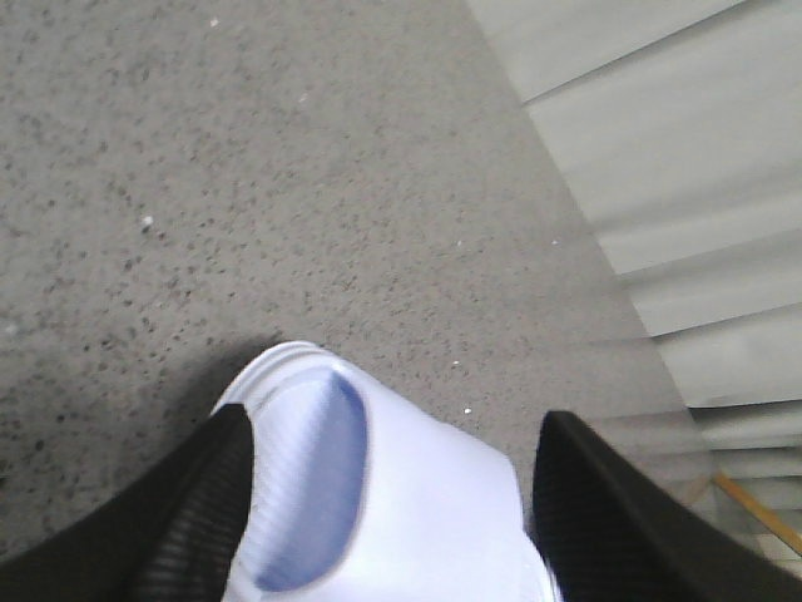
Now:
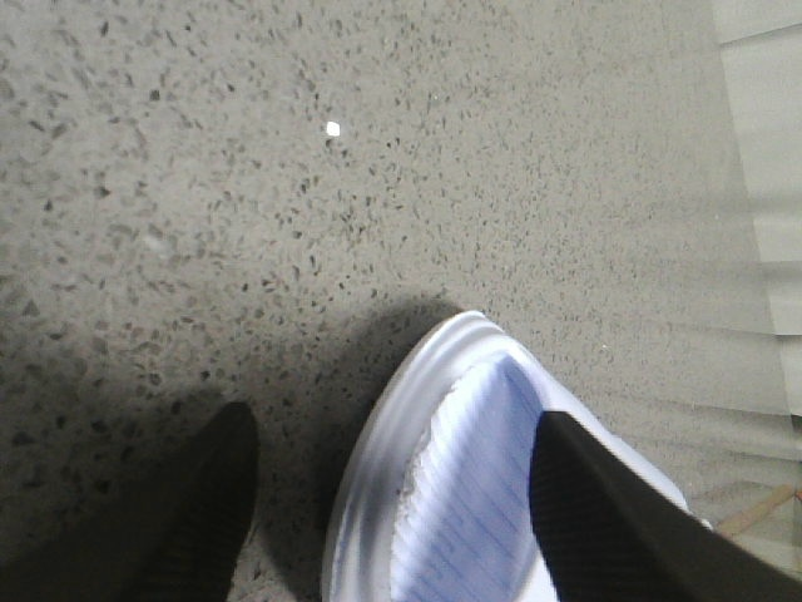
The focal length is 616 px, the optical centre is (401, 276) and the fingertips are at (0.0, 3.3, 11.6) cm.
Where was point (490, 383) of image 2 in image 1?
[320, 393]
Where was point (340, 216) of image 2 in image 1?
[166, 284]
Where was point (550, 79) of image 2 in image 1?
[351, 156]
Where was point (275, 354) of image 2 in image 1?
[122, 397]
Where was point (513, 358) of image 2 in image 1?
[335, 369]
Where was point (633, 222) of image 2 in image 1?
[463, 257]
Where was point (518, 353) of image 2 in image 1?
[340, 367]
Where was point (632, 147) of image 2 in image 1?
[448, 197]
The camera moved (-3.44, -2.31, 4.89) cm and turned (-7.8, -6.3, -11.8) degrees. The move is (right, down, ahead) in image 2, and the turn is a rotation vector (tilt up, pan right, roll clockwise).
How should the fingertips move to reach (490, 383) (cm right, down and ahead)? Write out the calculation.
In image 1: (320, 393)
Lens distortion: small
Corrected for the turn = (320, 393) rotated by (7.8, 6.3, 11.8) degrees = (375, 296)
Parallax in x = 375 - 490 = -115 px
Pixels from centre = 375 - 401 = -26 px
Depth = (focal length · move right - pixels from centre · move ahead) / parallax = (616 · (-3.44) - (-26) · 4.89) / (-115) = (-2119.04 - (-127.14)) / (-115) = -1991.9 / (-115) = 17.3 cm
Right of the camera = (x - centre x) · depth / focal length = (490 - 401) · 17.3 / 616 = 2.5 cm
Down from the camera = (y - centre y) · depth / focal length = (383 - 276) · 17.3 / 616 = 3.0 cm
From the fingertips = (right, down, depth) - fingertips = (2.5, 3.0, 17.3) - (0.0, 3.3, 11.6) = (2.5, -0.3, 5.7) cm
Between the fingers? no
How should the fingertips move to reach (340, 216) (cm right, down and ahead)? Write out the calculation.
In image 1: (166, 284)
Lens distortion: small
Corrected for the turn = (166, 284) rotated by (7.8, 6.3, 11.8) degrees = (250, 161)
Parallax in x = 250 - 340 = -90 px
Pixels from centre = 250 - 401 = -151 px
Depth = (focal length · move right - pixels from centre · move ahead) / parallax = (616 · (-3.44) - (-151) · 4.89) / (-90) = (-2119.04 - (-738.39)) / (-90) = -1380.65 / (-90) = 15.3 cm
Right of the camera = (x - centre x) · depth / focal length = (340 - 401) · 15.3 / 616 = -1.5 cm
Down from the camera = (y - centre y) · depth / focal length = (216 - 276) · 15.3 / 616 = -1.5 cm
From the fingertips = (right, down, depth) - fingertips = (-1.5, -1.5, 15.3) - (0.0, 3.3, 11.6) = (-1.5, -4.8, 3.7) cm
Between the fingers? no
